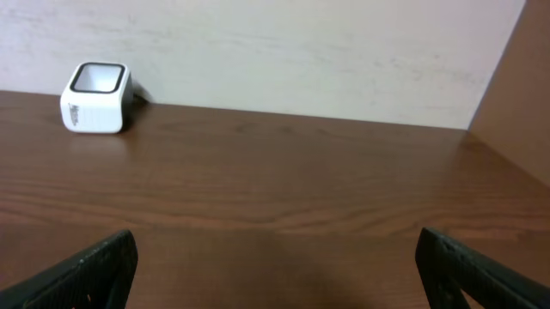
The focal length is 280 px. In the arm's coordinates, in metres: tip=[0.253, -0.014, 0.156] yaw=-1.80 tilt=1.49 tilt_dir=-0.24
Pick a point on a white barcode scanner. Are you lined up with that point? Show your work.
White barcode scanner: at (98, 93)
Where the gripper would land if lowered straight down: below the image
Offset right in the image ≈ -0.265 m
Offset up in the image ≈ 0.350 m
Image right, in the arm's axes = (cos(yaw), sin(yaw)) = (cos(-1.80), sin(-1.80)) = (-0.227, -0.974)
Image up, in the arm's axes = (-sin(yaw), cos(yaw)) = (0.974, -0.227)
Move = offset right · image right + offset up · image up = -0.265 · (-0.227, -0.974) + 0.350 · (0.974, -0.227) = (0.401, 0.179) m
Goal = tip + move = (0.253, -0.014) + (0.401, 0.179) = (0.654, 0.165) m
Length of the move = √(0.401² + 0.179²) = 0.439 m
Lined up (within 0.02 m)? 0.439 ≥ 0.02, so no
